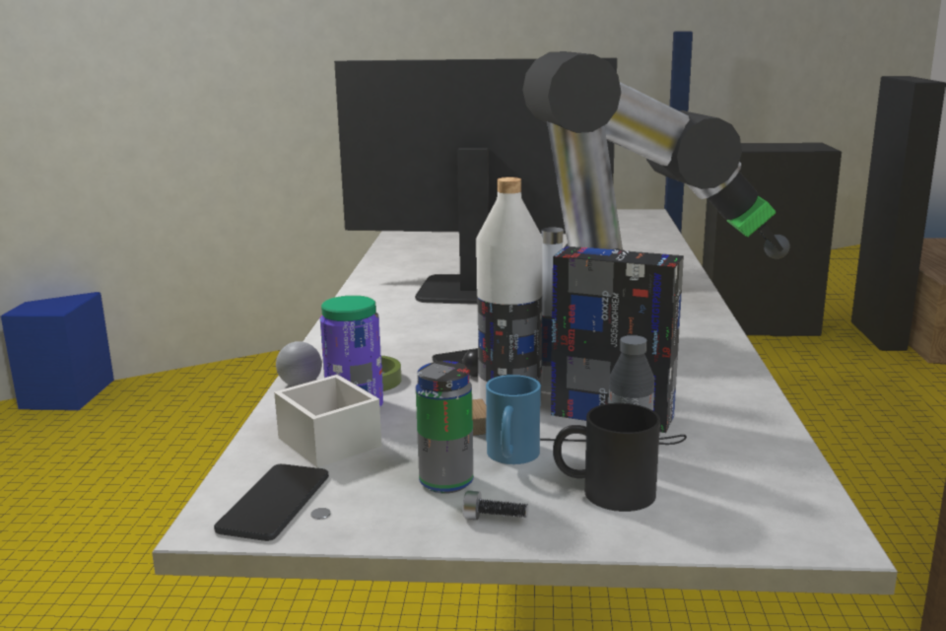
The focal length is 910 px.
Question: Please tell me the depth of the ball at pixel (299, 364) as seen from the camera. (in cm) Tell me briefly.
Answer: 129.3 cm or so.

Question: Compute the norm of the vector from the mug at pixel (512, 419) to the ball at pixel (299, 364). (in cm) Tell me briefly.
Answer: Around 37.3 cm.

Question: Could you estimate how far the bottle at pixel (509, 290) is from the camera? (in cm) Tell me briefly.
Answer: 117.8 cm, roughly.

Question: From the camera's point of view, which is nearer: the mug at pixel (512, 419) or the spot at (306, 108)? Tell me briefly.
Answer: The mug at pixel (512, 419), it seems.

Question: Please report the distance between the lens and the box at pixel (606, 314). (in cm) Tell me briefly.
Answer: Approximately 114.7 cm.

Question: Is the spot at (59, 90) nearer the camera than the spot at (530, 284), or is it the reverse? Tell me briefly.
Answer: Going with the spot at (530, 284).

Question: Give me the depth of the spot at (579, 442). (in cm) Tell me briefly.
Answer: Maybe 114.5 cm.

Question: Camera-to-spot at (571, 55) range? (in cm) Answer in a sentence.
Answer: The depth is 125.8 cm.

